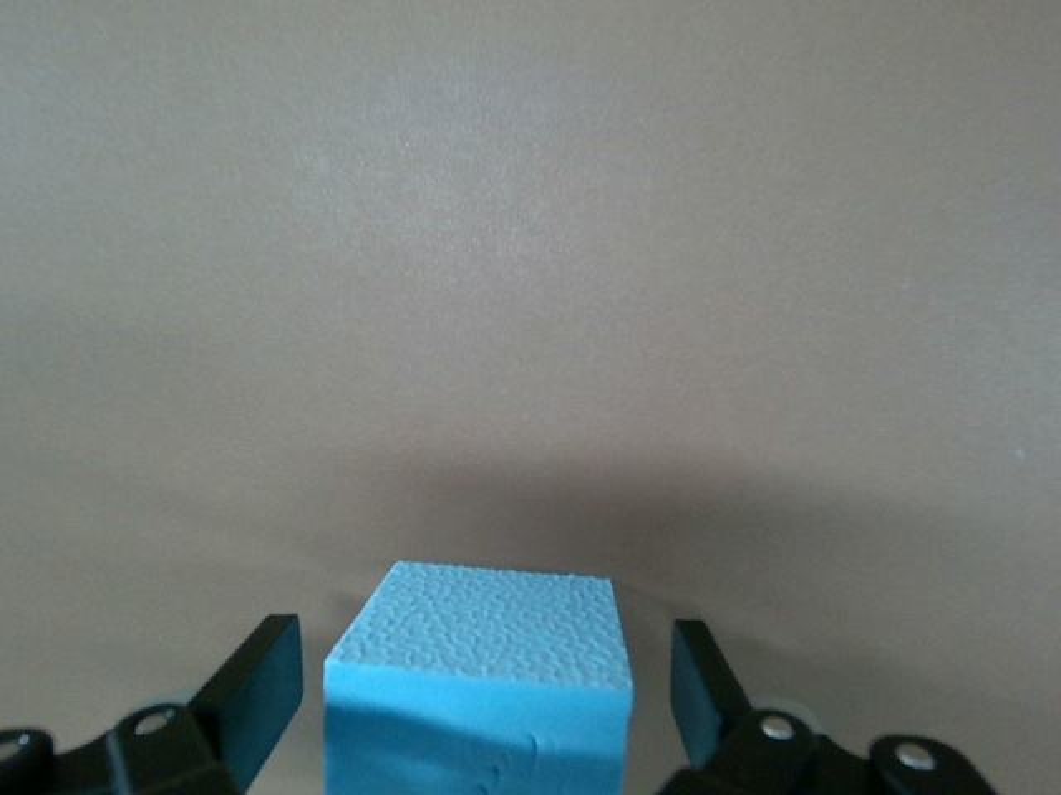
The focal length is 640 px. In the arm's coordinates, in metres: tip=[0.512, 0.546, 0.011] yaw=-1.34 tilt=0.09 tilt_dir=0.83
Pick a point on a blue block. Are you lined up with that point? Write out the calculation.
Blue block: pixel (476, 679)
Where the gripper would land: (492, 633)
Gap right in the image ≈ 0.002 m
Gap up in the image ≈ 0.009 m (as if seen from straight overhead; perspective puts the point's pixel below the landing spot)
Image right, in the arm's axes = (cos(yaw), sin(yaw)) = (cos(-1.34), sin(-1.34)) = (0.229, -0.973)
Image up, in the arm's axes = (-sin(yaw), cos(yaw)) = (0.973, 0.229)
Move = gap right × image right + gap up × image up = 0.002 × (0.229, -0.973) + 0.009 × (0.973, 0.229) = (0.009, 0.000) m
Target = tip + move = (0.512, 0.546) + (0.009, 0.000) = (0.521, 0.546) m
Distance to move = √(0.009² + 0.000²) = 0.009 m
Lined up (within 0.02 m)? 0.009 < 0.02, so yes
